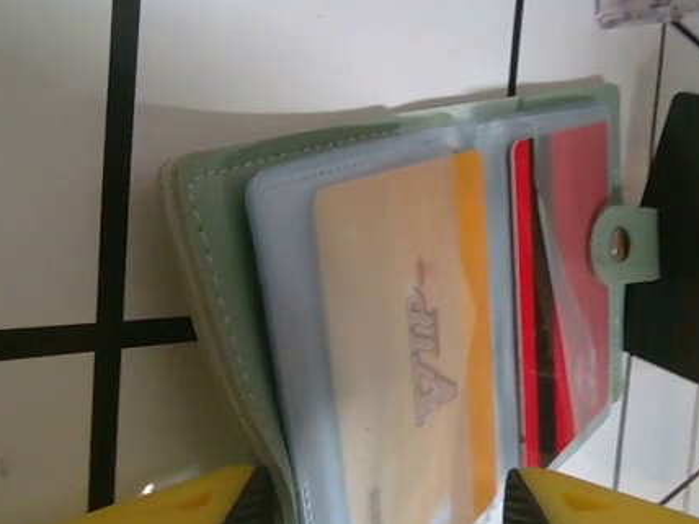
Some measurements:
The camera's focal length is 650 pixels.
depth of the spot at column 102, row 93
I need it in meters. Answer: about 0.087 m
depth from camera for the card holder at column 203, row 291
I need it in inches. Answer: about 3.6 in
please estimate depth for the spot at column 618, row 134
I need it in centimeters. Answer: about 18.7 cm
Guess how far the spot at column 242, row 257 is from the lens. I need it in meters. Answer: about 0.094 m
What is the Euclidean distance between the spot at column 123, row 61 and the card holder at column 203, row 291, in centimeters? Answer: about 3.3 cm
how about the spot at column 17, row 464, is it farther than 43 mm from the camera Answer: yes
